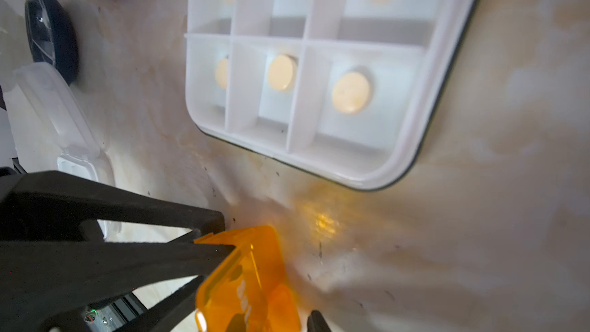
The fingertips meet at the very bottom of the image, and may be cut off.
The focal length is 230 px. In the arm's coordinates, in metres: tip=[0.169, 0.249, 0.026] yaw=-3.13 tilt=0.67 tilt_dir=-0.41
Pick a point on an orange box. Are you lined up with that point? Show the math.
Orange box: at (240, 318)
Spot straight below the gripper: (279, 329)
Gap right in the image ≈ -0.003 m
Gap up in the image ≈ 0.016 m
Image right, in the arm's axes = (cos(yaw), sin(yaw)) = (cos(-3.13), sin(-3.13)) = (-1.000, -0.012)
Image up, in the arm's axes = (-sin(yaw), cos(yaw)) = (0.012, -1.000)
Move = gap right * image right + gap up * image up = -0.003 * (-1.000, -0.012) + 0.016 * (0.012, -1.000) = (0.003, -0.016) m
Goal = tip + move = (0.169, 0.249) + (0.003, -0.016) = (0.172, 0.233) m
Length of the move = sqrt(0.003^2 + (-0.016)^2) = 0.016 m
Lined up (within 0.02 m)? 0.016 < 0.02, so yes
